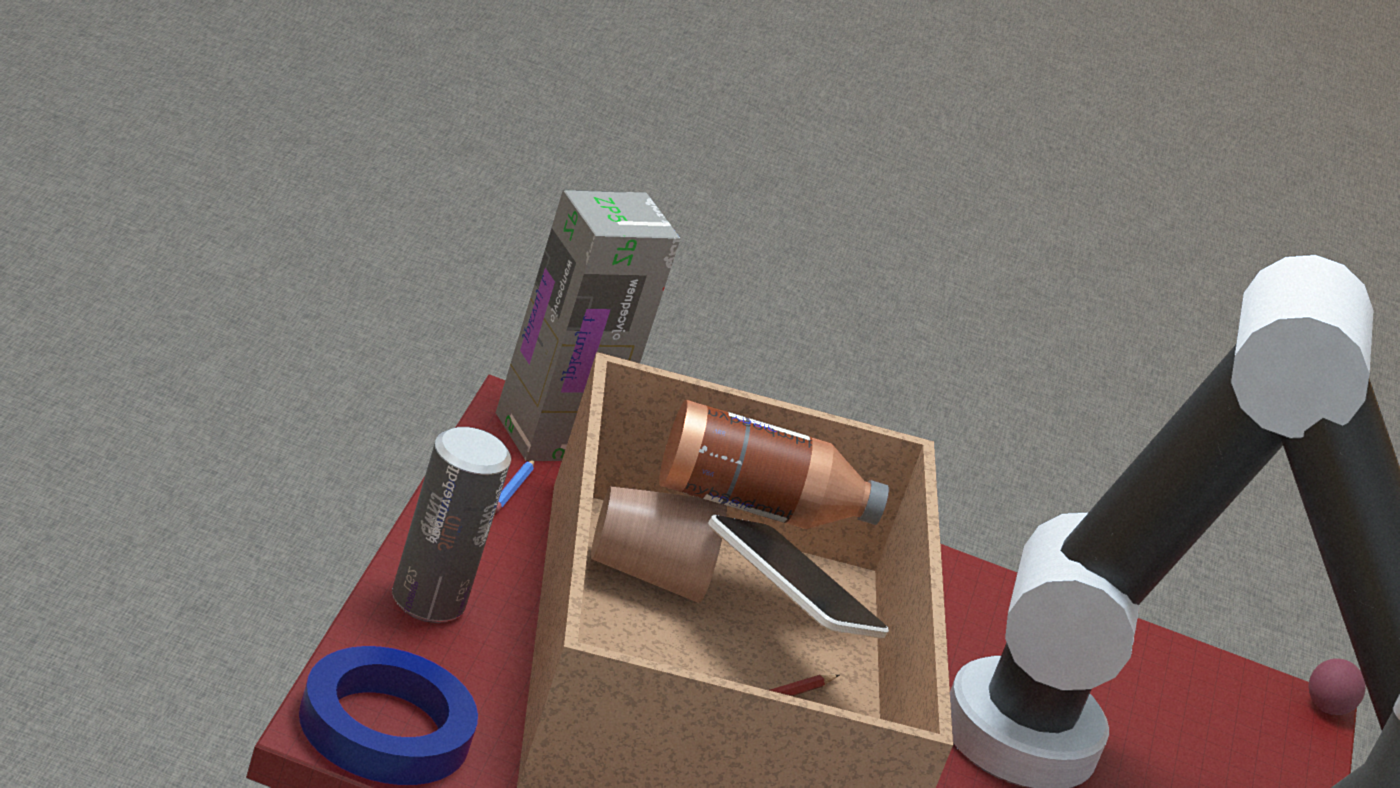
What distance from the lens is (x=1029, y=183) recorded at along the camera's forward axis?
510.7cm

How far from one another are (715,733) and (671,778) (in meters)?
0.05

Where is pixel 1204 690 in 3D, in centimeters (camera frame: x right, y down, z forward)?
(38.1, 22.4, 254.3)

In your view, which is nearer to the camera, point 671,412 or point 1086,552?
point 1086,552

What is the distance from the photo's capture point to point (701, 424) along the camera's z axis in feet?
7.81

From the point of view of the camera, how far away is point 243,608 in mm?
3616

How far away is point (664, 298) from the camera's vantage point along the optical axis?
14.669 ft

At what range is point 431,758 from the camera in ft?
7.11

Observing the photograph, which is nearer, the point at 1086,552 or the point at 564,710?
the point at 564,710

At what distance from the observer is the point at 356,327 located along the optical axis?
13.716ft

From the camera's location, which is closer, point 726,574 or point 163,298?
point 726,574

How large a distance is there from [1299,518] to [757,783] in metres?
2.39

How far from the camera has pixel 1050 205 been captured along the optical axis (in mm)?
5062

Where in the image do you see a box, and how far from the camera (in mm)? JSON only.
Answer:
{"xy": [584, 310], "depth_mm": 2481}

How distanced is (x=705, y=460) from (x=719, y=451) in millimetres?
12

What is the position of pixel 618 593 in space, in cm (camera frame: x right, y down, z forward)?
(-5.9, 14.4, 242.3)

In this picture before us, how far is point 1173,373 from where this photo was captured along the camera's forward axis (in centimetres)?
470.9

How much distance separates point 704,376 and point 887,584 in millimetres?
1852

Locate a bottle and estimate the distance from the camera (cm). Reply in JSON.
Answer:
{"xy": [765, 470], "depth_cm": 238.2}
